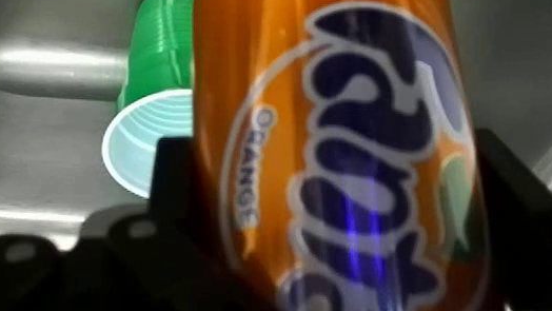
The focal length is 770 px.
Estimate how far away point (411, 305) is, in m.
0.120
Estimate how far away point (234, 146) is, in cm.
14.0
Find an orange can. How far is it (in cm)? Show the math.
Location: (333, 36)
Edge pixels: (197, 165), (470, 123)
Span in pixels = √((470 − 197)² + (165 − 123)²) = 276 px
Real span ≈ 5.1 cm
Depth = focal length × real span ÷ span in pixels = 770 × 5.1 ÷ 276 = 14.2 cm
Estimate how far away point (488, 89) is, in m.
0.485
